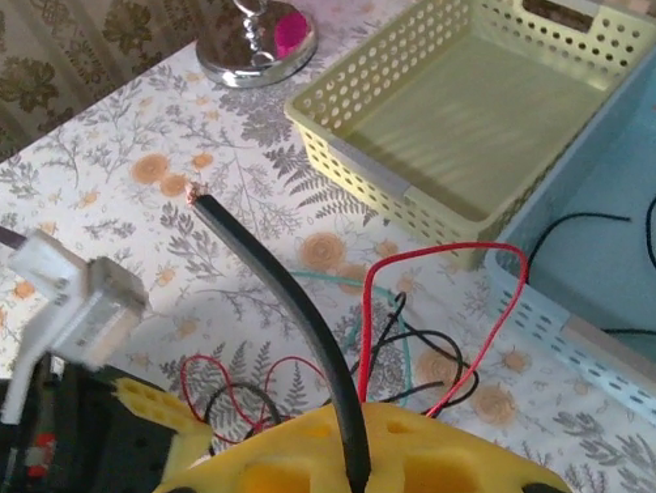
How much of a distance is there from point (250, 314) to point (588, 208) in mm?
307

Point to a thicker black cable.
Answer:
(320,340)

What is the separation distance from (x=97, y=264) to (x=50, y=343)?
40 millimetres

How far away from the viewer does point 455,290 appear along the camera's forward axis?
0.42m

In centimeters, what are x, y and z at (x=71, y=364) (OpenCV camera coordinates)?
(-13.2, 6.0, 26.7)

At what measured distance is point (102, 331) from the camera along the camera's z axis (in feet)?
0.78

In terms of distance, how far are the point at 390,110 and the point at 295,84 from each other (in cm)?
12.0

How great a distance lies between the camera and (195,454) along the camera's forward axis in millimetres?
288

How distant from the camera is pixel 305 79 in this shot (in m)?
0.58

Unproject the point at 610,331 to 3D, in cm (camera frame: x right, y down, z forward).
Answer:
(21.3, 6.4, 37.5)

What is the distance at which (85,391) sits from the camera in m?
0.26

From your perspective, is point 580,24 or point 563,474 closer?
point 563,474

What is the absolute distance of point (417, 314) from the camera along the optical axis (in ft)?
1.34

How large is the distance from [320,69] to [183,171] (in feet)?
0.65

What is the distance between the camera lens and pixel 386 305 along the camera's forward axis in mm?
417

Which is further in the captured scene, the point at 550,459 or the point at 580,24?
the point at 580,24

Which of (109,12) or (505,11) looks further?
(109,12)

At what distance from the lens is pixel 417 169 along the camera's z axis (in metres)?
0.48
